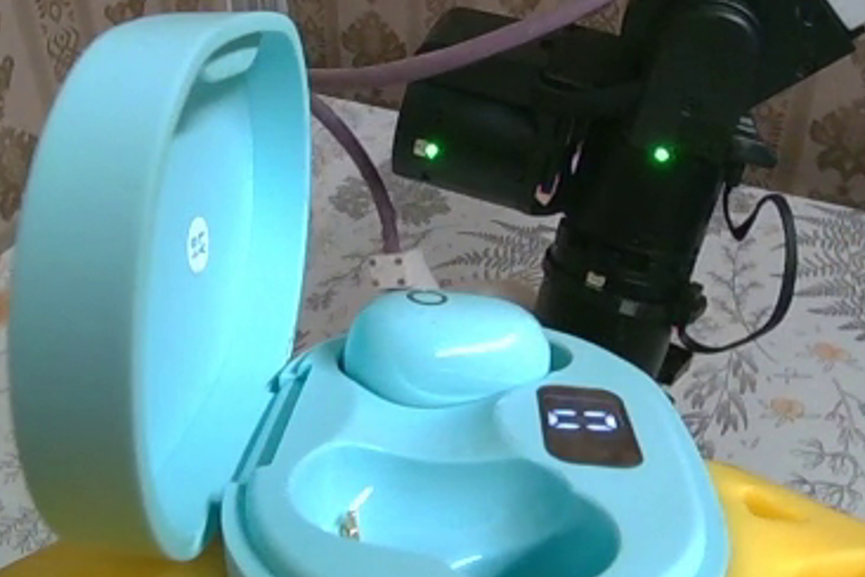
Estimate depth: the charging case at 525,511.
around 7.2 centimeters

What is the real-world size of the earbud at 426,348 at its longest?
around 2.0 centimeters

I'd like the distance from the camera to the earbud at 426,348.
around 8.6 centimeters

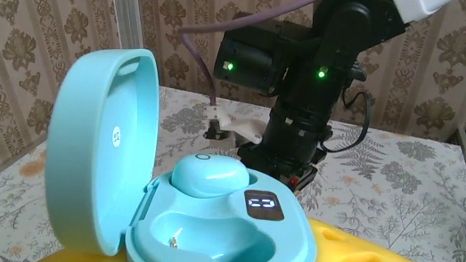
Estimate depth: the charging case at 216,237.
around 7.4 centimeters

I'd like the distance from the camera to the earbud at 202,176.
around 8.7 centimeters

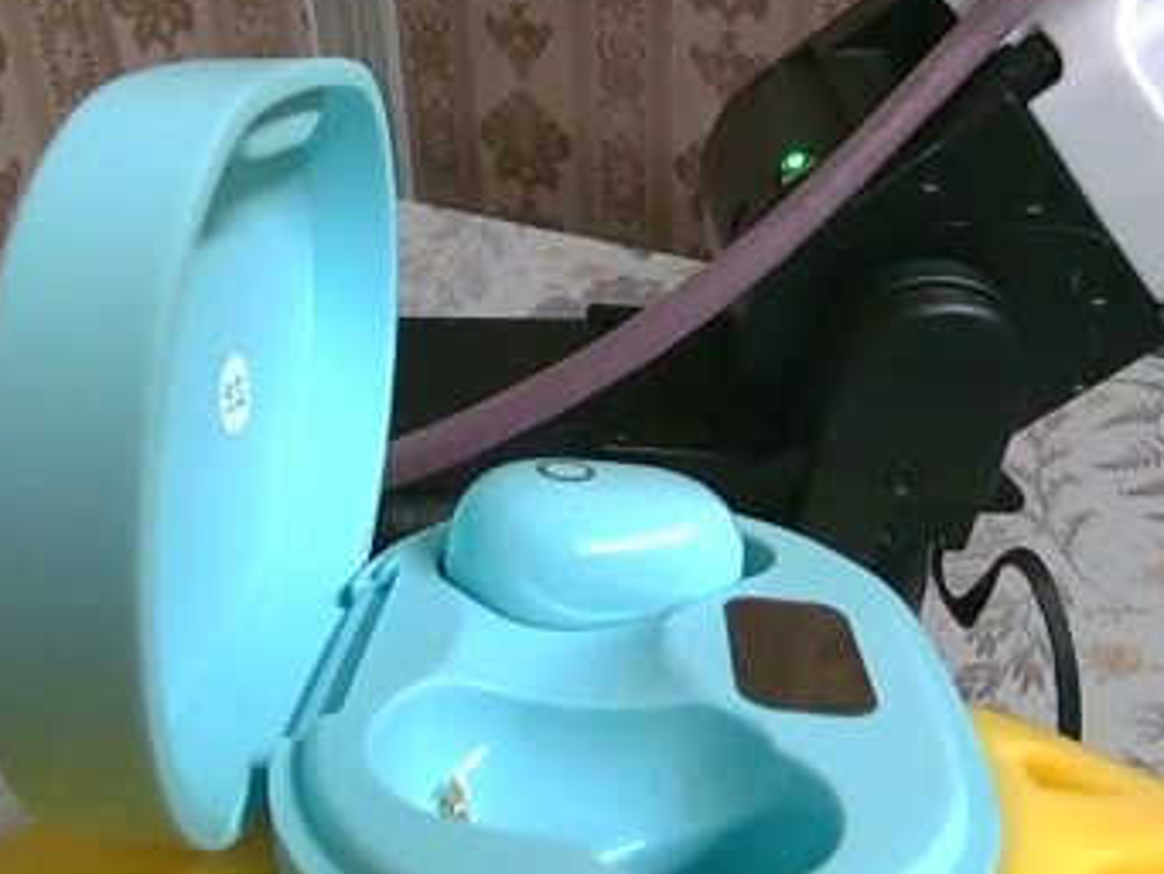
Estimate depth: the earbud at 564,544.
around 8.5 centimeters

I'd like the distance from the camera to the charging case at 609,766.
around 7.3 centimeters

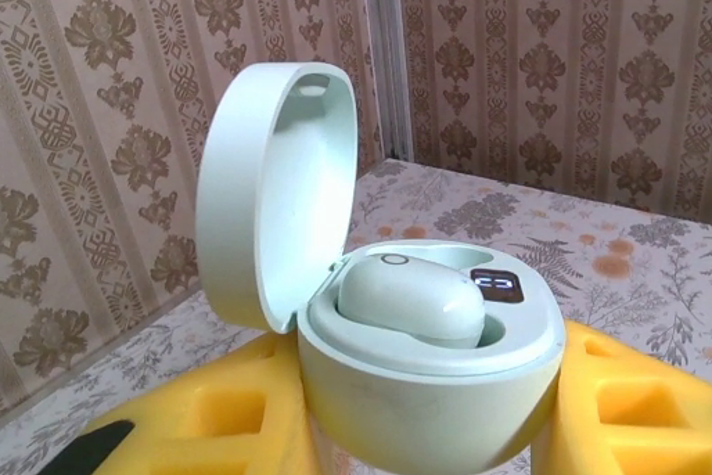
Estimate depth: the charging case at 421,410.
around 6.9 centimeters

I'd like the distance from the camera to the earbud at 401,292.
around 7.8 centimeters

